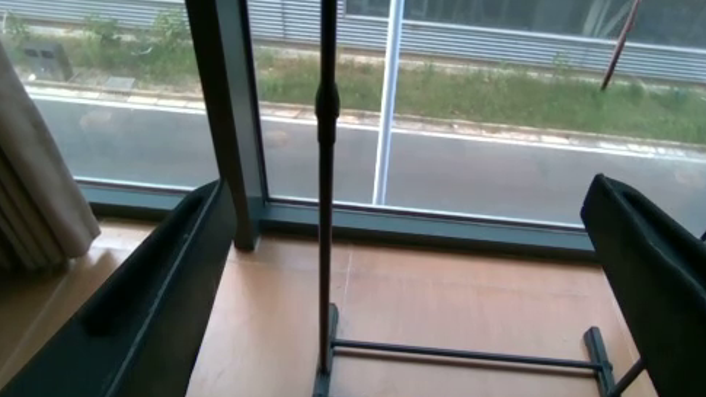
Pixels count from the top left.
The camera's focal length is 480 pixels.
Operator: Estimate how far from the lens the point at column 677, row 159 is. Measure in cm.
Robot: Somewhere near 122.2 centimetres.
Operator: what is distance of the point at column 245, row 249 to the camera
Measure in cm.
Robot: Looks like 122.8 centimetres.
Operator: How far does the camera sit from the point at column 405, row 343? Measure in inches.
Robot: It's about 41.1 inches away.
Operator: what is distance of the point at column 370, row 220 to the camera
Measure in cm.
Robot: Estimated at 127.3 centimetres.
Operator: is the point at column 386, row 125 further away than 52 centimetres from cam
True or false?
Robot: True
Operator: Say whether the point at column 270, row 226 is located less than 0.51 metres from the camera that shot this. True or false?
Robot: False
